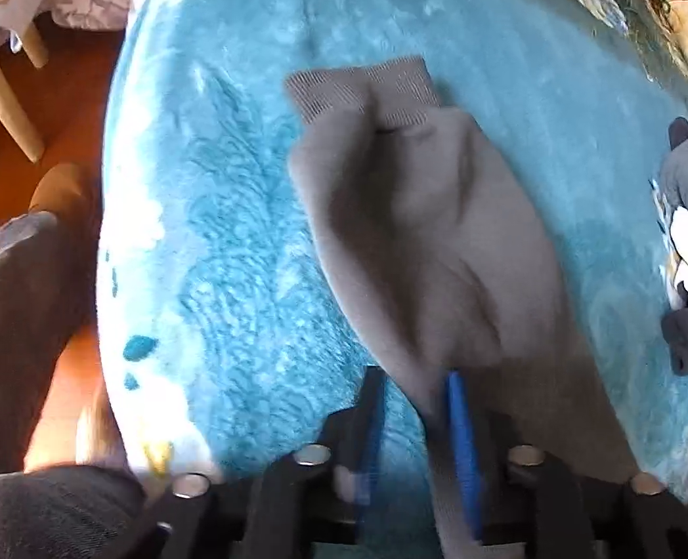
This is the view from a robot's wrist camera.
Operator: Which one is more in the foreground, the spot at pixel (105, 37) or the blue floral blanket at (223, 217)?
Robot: the blue floral blanket at (223, 217)
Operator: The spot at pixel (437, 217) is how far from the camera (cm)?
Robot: 18.0 cm
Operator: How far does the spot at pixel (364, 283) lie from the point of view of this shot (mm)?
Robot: 133 mm
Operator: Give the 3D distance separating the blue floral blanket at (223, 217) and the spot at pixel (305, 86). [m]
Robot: 0.076 m
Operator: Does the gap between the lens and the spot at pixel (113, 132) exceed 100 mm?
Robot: yes
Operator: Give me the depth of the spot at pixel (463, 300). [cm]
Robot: 15.7 cm
